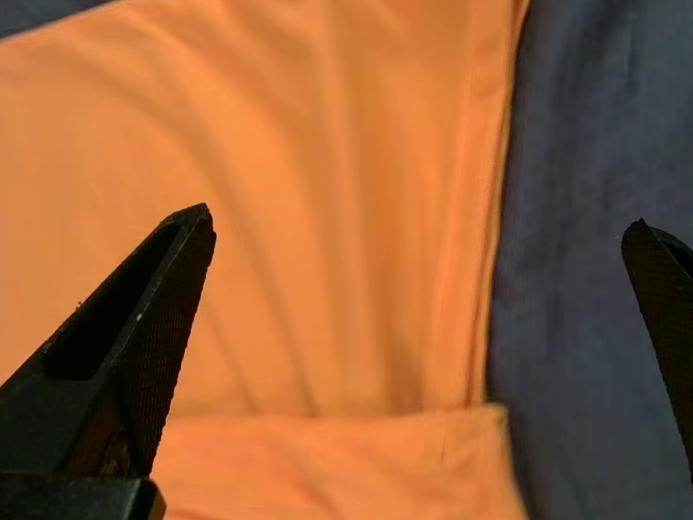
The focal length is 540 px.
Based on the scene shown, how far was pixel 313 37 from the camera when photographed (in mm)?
216

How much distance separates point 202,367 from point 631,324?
19.4 centimetres

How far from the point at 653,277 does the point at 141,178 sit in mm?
247

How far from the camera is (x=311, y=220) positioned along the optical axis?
228 millimetres

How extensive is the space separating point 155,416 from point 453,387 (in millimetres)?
131

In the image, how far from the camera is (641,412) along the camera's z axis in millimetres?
179

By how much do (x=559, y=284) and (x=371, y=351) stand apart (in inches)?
2.98

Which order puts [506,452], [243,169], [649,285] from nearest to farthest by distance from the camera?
[649,285]
[506,452]
[243,169]

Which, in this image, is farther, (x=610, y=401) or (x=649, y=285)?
(x=610, y=401)

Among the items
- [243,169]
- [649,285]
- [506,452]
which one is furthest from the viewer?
[243,169]

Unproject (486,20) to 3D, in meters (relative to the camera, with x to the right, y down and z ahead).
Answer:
(0.051, -0.087, 0.191)

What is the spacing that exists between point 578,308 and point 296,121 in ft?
0.447

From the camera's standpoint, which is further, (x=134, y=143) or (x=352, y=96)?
(x=134, y=143)

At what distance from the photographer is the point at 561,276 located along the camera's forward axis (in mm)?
189

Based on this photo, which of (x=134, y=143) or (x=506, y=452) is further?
(x=134, y=143)

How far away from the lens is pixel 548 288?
0.626ft

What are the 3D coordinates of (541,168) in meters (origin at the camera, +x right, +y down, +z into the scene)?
(0.071, -0.033, 0.190)

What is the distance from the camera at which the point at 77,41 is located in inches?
11.58

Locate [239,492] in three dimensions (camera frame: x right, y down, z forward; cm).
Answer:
(-4.8, 10.4, 24.6)

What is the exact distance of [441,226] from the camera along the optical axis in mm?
206

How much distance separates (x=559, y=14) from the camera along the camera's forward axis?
0.610ft

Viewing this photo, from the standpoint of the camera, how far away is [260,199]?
9.48 inches

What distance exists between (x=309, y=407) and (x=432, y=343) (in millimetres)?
63
